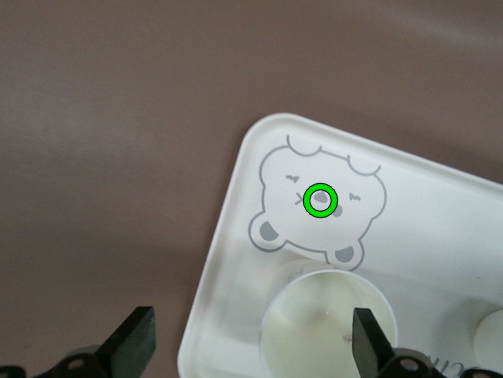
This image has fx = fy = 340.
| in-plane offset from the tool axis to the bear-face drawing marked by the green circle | Right by 4.5 centimeters and up by 5.3 centimeters |
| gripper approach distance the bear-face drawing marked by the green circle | 10.0 centimeters |
